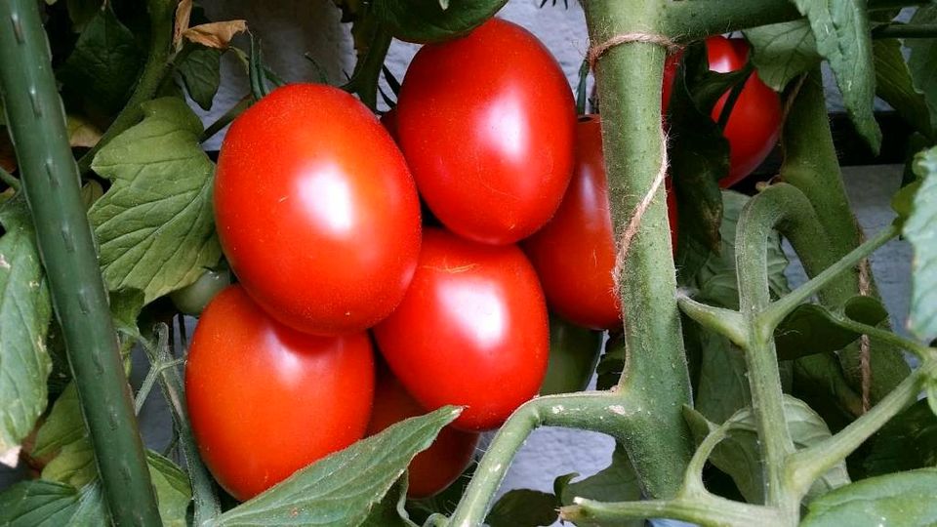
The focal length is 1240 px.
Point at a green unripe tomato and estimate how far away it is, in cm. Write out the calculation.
Pixel: (570, 357)
Edge pixels: (561, 392), (578, 326)
Size in pixels = sqrt((578 - 561)^2 + (392 - 326)^2) = 68 px
Physical size ≈ 2.1 cm
Distance from the camera = focal length * physical size / size in pixels = 1240 * 2.1 / 68 = 38.3 cm
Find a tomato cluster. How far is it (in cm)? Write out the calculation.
Pixel: (392, 264)
Edge pixels: (205, 460), (564, 77)
Size in pixels = sqrt((564 - 205)^2 + (460 - 77)^2) = 525 px
Physical size ≈ 14.3 cm
Distance from the camera = focal length * physical size / size in pixels = 1240 * 14.3 / 525 = 33.8 cm
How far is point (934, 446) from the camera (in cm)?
33.2
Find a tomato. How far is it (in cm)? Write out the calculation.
Pixel: (316, 211)
Edge pixels: (279, 88), (353, 332)
Size in pixels = sqrt((353 - 279)^2 + (332 - 88)^2) = 255 px
Physical size ≈ 6.6 cm
Distance from the camera = focal length * physical size / size in pixels = 1240 * 6.6 / 255 = 32.1 cm
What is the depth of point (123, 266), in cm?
34.4
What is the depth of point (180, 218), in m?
0.350
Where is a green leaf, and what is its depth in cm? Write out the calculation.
Pixel: (155, 203)
Edge pixels: (147, 303), (163, 100)
Size in pixels = sqrt((163 - 147)^2 + (303 - 100)^2) = 204 px
Physical size ≈ 5.7 cm
Distance from the camera = focal length * physical size / size in pixels = 1240 * 5.7 / 204 = 34.6 cm
